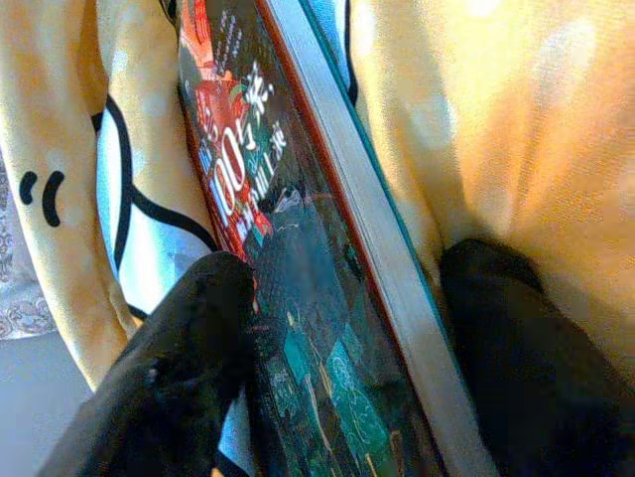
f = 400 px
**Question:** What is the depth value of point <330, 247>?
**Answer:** roughly 9.4 cm

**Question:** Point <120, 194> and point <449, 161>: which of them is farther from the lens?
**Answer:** point <120, 194>

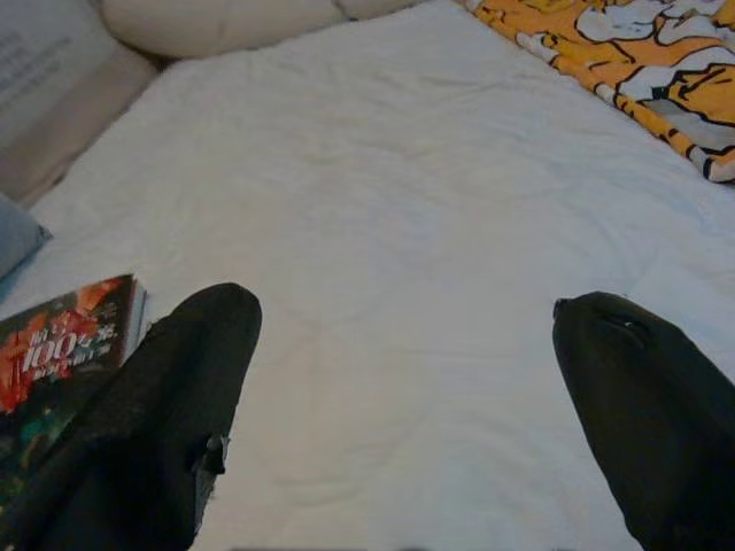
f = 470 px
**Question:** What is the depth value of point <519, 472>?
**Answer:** roughly 26.8 cm

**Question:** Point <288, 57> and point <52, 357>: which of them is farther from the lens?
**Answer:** point <288, 57>

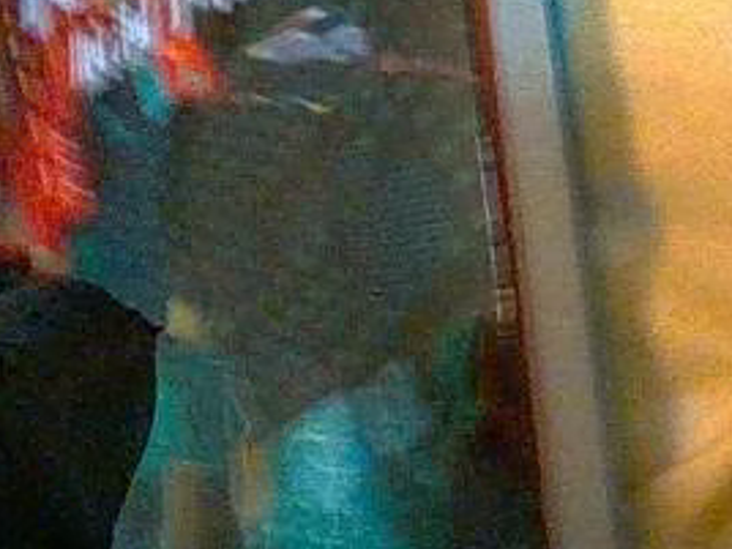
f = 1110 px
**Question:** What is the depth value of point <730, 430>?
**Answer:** roughly 10.7 cm

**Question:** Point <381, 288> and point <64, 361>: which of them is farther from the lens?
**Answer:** point <381, 288>

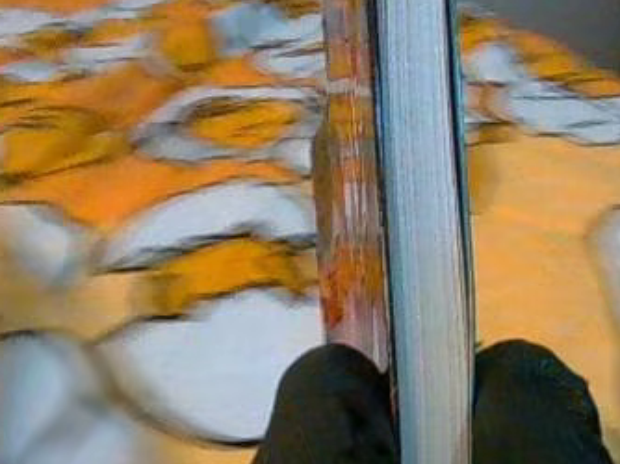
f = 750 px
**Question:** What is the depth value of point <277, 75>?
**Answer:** roughly 80.6 cm

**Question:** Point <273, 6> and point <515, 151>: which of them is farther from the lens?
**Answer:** point <273, 6>

